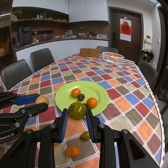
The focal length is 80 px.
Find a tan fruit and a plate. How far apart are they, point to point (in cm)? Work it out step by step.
Tan fruit: pixel (41, 99), depth ≈ 13.6 cm
Plate: pixel (88, 88), depth ≈ 38.2 cm
Offset in the image plane ≈ 12.4 cm
Depth offset = 38.2 − 13.6 = 24.6 cm
Distance = √(offset in the image plane² + depth offset²) = √(12.4² + 24.6²) = 27.5 cm
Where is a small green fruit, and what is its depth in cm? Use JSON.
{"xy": [85, 135], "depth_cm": 18.5}
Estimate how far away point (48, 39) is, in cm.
144.4
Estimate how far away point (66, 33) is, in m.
1.992
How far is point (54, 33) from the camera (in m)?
1.678
